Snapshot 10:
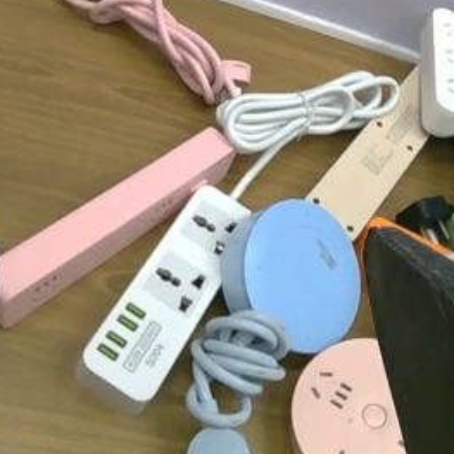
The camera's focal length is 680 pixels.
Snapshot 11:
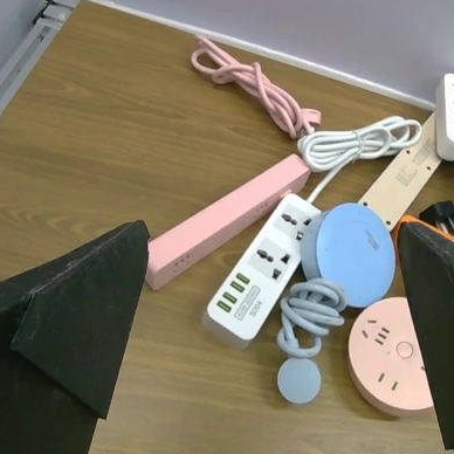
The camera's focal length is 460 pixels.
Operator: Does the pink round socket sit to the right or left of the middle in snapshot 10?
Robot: Right.
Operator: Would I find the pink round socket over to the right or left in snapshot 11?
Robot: Right.
